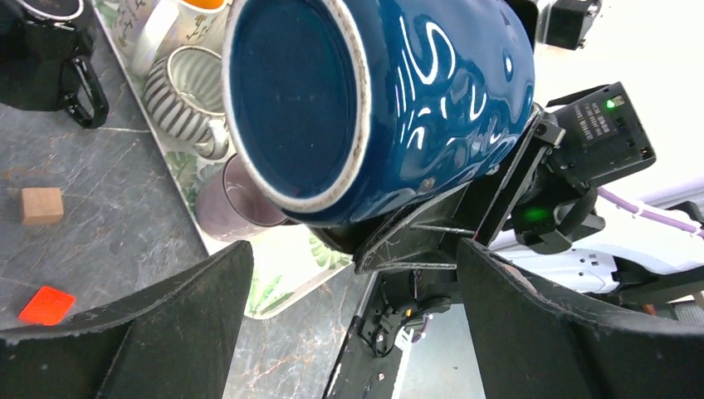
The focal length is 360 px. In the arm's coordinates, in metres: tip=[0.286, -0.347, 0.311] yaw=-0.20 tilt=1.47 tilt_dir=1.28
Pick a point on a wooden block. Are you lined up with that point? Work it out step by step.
Wooden block: pixel (42, 203)
Going straight down, the gripper lands at: (353, 245)
Offset right in the picture ≈ -0.111 m
Offset up in the picture ≈ 0.094 m
Picture right, in the arm's axes = (cos(yaw), sin(yaw)) = (cos(-0.20), sin(-0.20)) = (0.980, -0.199)
Picture up, in the arm's axes = (-sin(yaw), cos(yaw)) = (0.199, 0.980)
Move = offset right · picture right + offset up · picture up = -0.111 · (0.980, -0.199) + 0.094 · (0.199, 0.980) = (-0.090, 0.114) m
Goal = tip + move = (0.286, -0.347) + (-0.090, 0.114) = (0.196, -0.233) m
Distance to move = √((-0.090)² + 0.114²) = 0.145 m
Lined up (within 0.02 m)? 0.145 ≥ 0.02, so no
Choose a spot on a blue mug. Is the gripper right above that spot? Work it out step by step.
Blue mug: pixel (379, 86)
Going straight down, the gripper lands at: (353, 245)
Offset right in the picture ≈ -0.050 m, after correcting for the viewing angle (in raw pixels, the point is right of the landing spot)
Offset up in the picture ≈ 0.003 m
Picture right, in the arm's axes = (cos(yaw), sin(yaw)) = (cos(-0.20), sin(-0.20)) = (0.980, -0.199)
Picture up, in the arm's axes = (-sin(yaw), cos(yaw)) = (0.199, 0.980)
Move = offset right · picture right + offset up · picture up = -0.050 · (0.980, -0.199) + 0.003 · (0.199, 0.980) = (-0.048, 0.013) m
Goal = tip + move = (0.286, -0.347) + (-0.048, 0.013) = (0.238, -0.334) m
Distance to move = √((-0.048)² + 0.013²) = 0.050 m
Lined up (within 0.02 m)? 0.050 ≥ 0.02, so no
